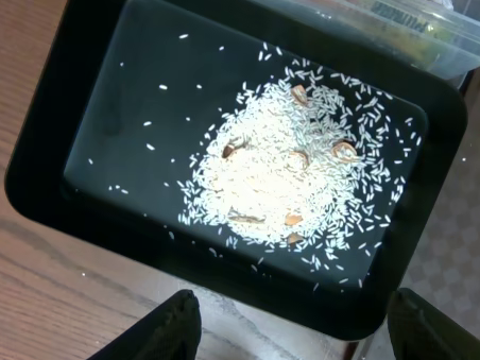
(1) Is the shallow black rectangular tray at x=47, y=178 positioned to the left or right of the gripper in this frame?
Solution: Left
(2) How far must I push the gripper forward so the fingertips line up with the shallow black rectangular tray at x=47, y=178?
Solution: Around 157 mm
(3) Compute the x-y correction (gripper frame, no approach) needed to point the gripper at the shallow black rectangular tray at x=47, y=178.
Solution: 179 mm to the left and 34 mm down
